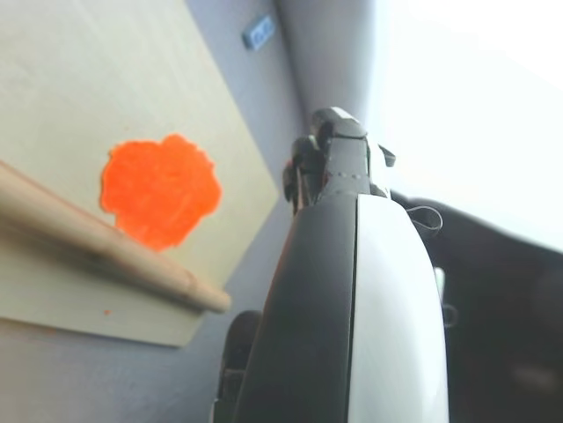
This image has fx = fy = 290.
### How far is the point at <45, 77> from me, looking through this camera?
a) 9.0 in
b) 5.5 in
b) 5.5 in

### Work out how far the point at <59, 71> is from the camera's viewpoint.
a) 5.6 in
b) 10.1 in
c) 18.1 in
a) 5.6 in

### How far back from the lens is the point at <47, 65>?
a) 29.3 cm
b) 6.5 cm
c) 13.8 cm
c) 13.8 cm

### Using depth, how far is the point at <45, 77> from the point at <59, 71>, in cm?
0.7 cm.

